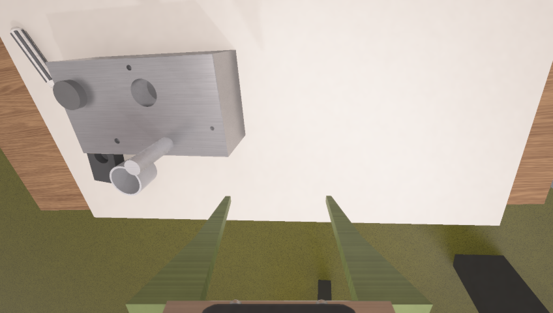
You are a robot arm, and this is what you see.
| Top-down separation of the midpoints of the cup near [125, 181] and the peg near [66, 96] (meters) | 0.123 |
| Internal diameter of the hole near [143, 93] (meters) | 0.028 |
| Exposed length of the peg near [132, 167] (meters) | 0.055 |
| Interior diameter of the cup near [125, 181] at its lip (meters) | 0.041 |
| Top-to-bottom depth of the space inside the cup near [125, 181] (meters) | 0.034 |
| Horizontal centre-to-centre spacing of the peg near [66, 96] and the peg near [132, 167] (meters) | 0.107 |
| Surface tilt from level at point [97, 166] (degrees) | 0 |
